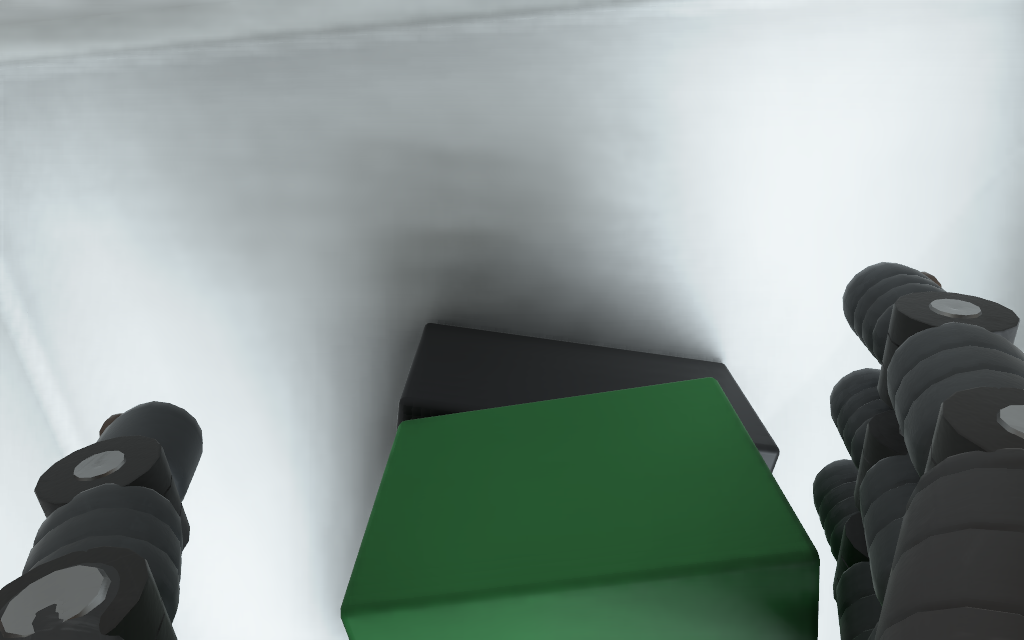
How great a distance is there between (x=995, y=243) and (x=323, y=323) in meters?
0.21

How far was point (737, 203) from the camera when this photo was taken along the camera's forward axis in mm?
188

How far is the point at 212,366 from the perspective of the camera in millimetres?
212

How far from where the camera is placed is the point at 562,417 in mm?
148

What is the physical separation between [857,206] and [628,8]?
0.09 metres

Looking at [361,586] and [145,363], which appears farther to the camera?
[145,363]

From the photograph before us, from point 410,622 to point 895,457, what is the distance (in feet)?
0.28

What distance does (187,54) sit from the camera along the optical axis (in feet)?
0.56

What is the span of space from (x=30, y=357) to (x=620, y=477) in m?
0.20

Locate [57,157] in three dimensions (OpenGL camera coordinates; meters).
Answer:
(-0.133, 0.048, -0.185)

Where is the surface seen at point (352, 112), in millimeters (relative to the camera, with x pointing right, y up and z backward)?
(-45, 59, -179)

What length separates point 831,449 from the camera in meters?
0.22

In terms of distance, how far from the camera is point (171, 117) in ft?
0.59

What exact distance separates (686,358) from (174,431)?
148 millimetres

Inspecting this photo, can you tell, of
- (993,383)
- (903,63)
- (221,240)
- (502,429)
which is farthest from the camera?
(221,240)

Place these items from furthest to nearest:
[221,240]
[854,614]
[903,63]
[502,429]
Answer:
[221,240], [903,63], [502,429], [854,614]

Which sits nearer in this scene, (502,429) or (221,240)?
(502,429)

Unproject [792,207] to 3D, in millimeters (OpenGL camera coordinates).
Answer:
(84, 34, -188)

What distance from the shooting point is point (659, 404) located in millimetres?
146

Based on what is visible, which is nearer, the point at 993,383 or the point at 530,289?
the point at 993,383

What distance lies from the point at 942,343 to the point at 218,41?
0.579 ft

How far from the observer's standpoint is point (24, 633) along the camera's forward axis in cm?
7.6

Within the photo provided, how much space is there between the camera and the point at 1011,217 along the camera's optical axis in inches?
7.41
